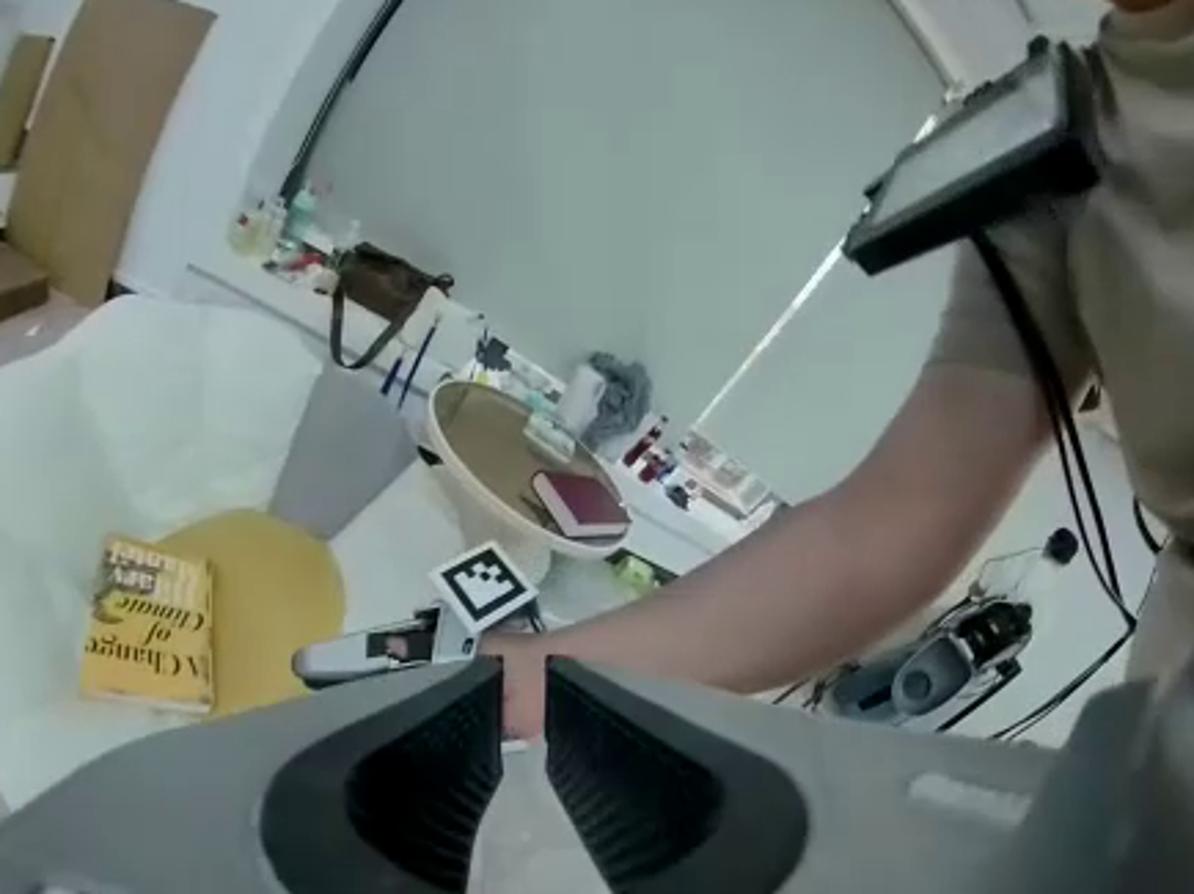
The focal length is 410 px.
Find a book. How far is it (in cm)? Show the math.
Position in the image: (581, 507)
Endpoints: (560, 472), (604, 538)
Apparent span = √((604 − 560)² + (538 − 472)²) = 79 px
Actual span ≈ 17.1 cm
Depth = focal length × actual span ÷ apparent span = 410 × 17.1 ÷ 79 = 88.7 cm
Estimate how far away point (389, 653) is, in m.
0.268
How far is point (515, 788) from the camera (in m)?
0.757
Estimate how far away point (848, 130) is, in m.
1.051
